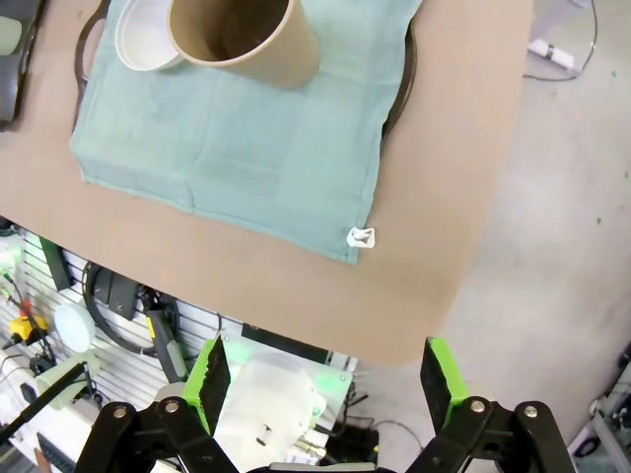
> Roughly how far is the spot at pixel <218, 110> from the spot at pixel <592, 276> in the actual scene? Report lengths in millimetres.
1485
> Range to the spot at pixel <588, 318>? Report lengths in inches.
47.5
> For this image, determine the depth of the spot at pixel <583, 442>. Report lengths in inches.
50.8
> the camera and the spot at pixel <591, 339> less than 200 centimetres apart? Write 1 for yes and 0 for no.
1
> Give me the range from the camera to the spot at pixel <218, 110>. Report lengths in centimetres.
35.9
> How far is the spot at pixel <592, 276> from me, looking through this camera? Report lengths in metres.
1.162
